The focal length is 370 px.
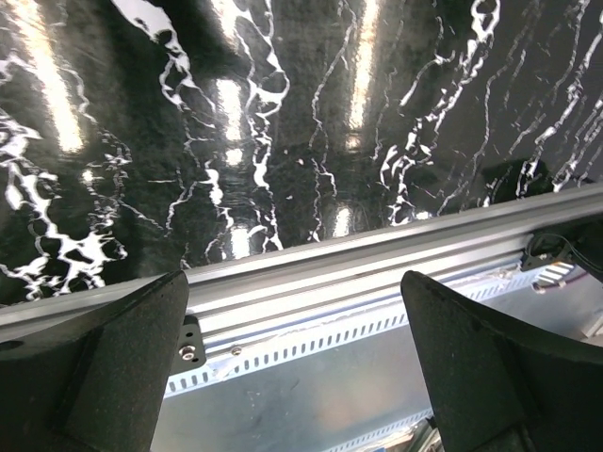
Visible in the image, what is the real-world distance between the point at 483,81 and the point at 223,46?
20.2 centimetres

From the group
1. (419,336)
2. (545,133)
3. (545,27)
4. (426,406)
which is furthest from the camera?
(426,406)

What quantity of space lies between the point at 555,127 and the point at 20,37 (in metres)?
0.414

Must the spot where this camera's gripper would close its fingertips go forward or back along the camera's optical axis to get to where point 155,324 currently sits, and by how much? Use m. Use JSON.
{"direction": "back", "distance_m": 0.035}

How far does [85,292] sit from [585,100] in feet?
1.514

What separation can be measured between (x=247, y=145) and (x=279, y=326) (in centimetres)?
20.3

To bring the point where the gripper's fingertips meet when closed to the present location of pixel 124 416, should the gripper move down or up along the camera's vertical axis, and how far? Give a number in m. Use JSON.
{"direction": "down", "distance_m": 0.029}

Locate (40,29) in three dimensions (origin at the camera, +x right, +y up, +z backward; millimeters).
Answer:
(-122, 93, -170)

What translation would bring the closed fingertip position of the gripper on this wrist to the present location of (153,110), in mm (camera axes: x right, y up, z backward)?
(-84, 87, -60)

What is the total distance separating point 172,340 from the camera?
0.131m

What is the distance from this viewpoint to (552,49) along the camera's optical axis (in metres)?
0.289

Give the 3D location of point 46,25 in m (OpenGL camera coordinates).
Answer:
(-0.119, 0.095, -0.169)

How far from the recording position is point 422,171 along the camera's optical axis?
1.045ft

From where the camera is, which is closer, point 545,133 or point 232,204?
point 232,204

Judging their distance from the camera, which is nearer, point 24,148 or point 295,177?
point 24,148

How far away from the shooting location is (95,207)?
0.756 ft

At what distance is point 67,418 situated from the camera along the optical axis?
0.233ft

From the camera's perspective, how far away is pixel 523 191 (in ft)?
1.286

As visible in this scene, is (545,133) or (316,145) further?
(545,133)

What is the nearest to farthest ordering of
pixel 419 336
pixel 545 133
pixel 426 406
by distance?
pixel 419 336, pixel 545 133, pixel 426 406

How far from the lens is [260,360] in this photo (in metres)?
0.398

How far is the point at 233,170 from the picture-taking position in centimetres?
25.1

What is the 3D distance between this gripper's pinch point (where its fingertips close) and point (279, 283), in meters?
0.192

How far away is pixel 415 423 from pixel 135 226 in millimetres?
719

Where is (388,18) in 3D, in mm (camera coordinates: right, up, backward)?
(53, 131, -226)

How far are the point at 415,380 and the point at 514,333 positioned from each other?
0.584 meters

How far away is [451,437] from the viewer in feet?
0.341
